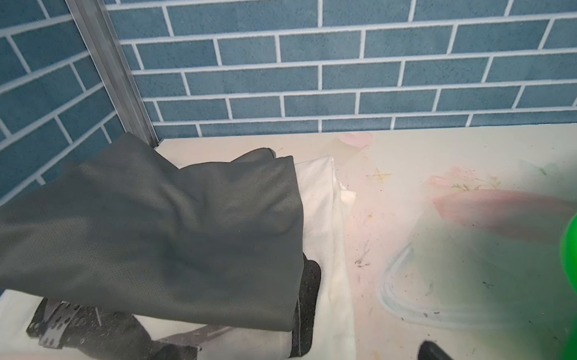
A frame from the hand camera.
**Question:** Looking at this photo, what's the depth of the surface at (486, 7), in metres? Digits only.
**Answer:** 0.374

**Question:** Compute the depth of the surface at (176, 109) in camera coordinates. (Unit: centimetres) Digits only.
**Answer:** 49.3

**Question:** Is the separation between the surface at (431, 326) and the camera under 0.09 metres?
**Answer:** Nope

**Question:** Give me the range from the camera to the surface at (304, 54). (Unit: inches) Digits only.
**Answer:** 16.9

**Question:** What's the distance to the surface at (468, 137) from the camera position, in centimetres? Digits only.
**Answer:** 40.1

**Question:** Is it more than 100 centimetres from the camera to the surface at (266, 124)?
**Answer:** Nope

